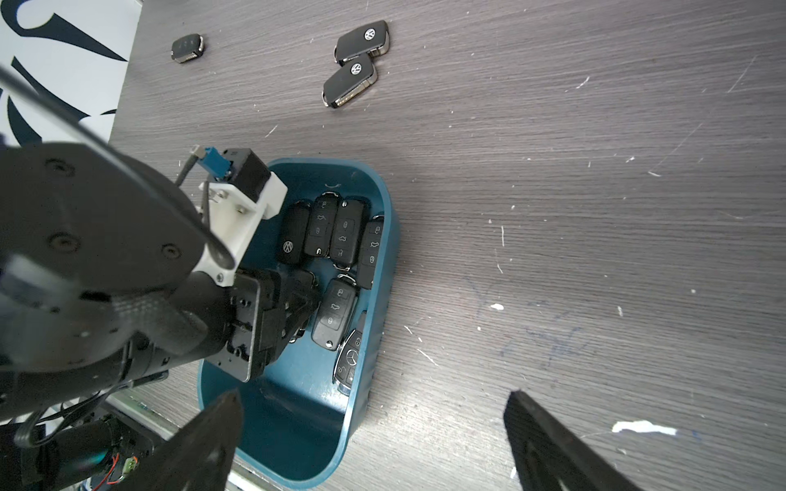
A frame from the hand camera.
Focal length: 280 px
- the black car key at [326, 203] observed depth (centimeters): 29
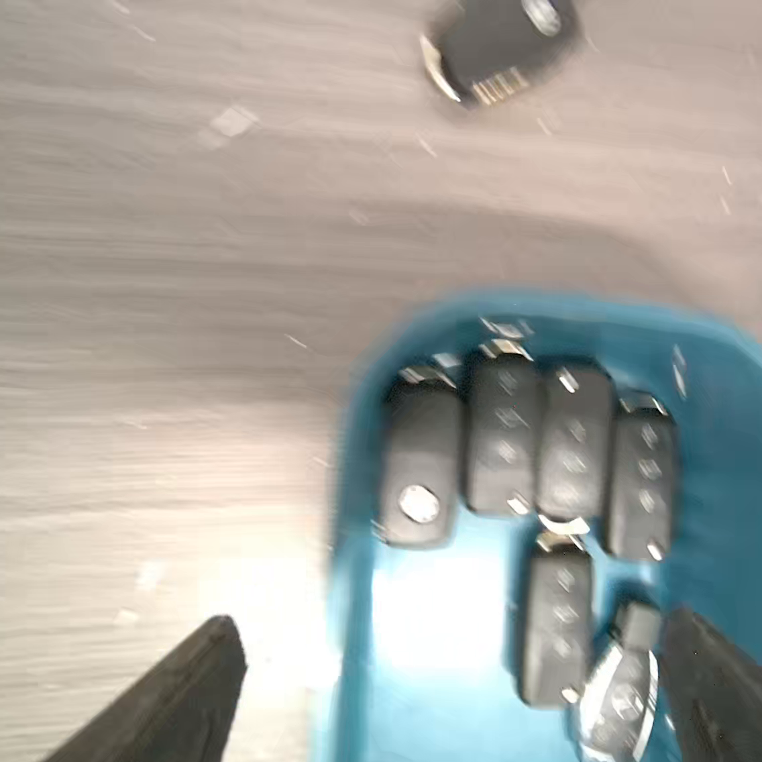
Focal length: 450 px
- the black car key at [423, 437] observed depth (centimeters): 17
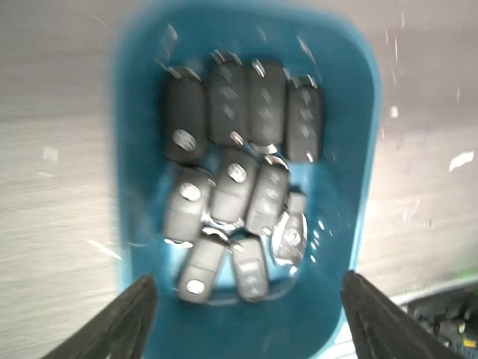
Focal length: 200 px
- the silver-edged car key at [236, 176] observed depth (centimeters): 17
